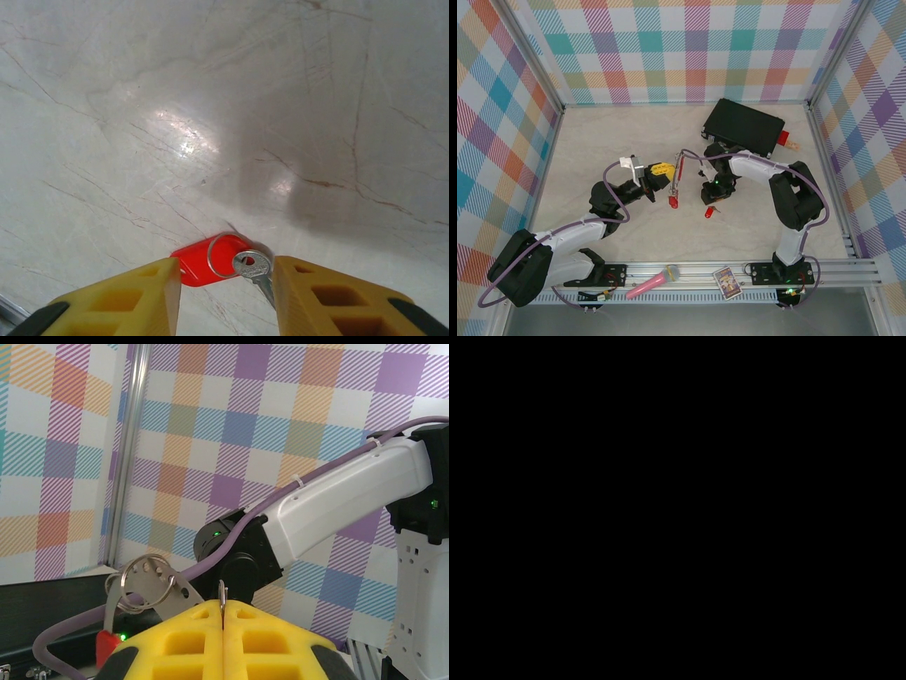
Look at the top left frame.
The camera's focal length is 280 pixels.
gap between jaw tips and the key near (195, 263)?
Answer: approx 0.037 meters
